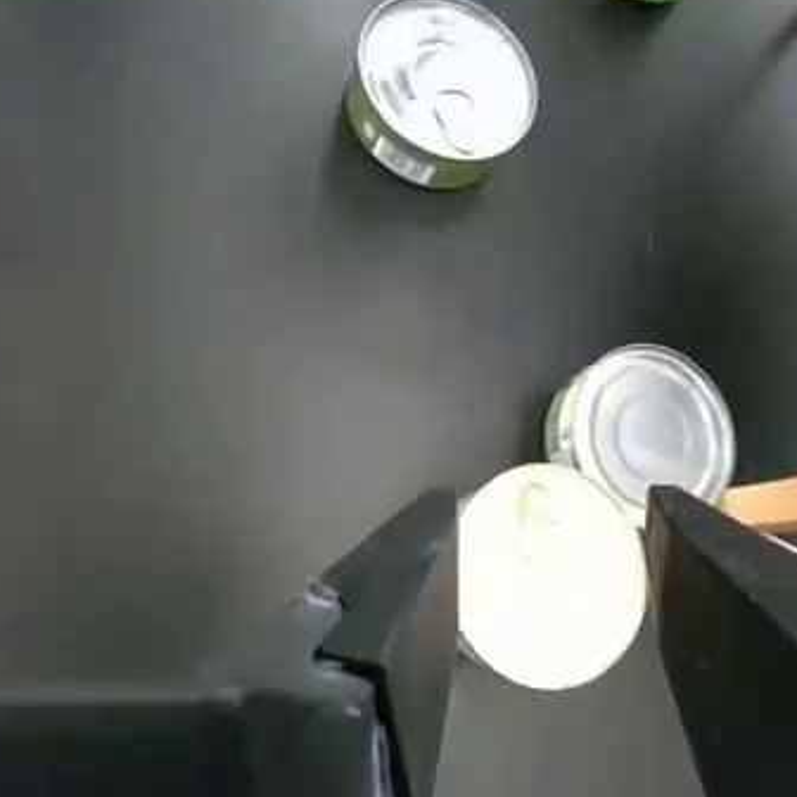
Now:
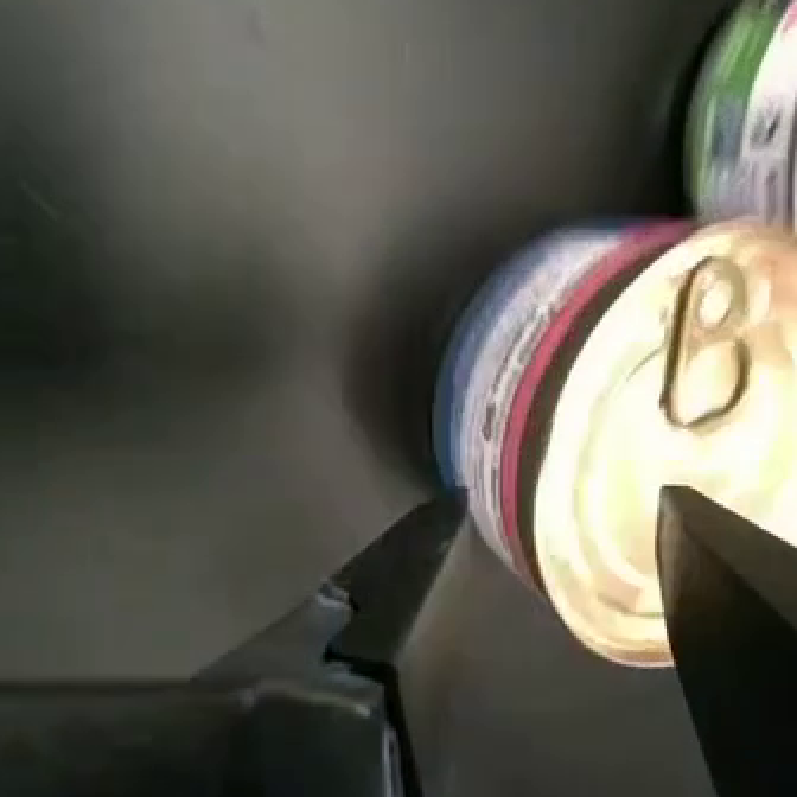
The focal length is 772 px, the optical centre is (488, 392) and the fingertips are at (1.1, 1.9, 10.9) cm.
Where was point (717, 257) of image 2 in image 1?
[530, 477]
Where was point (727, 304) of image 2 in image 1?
[540, 497]
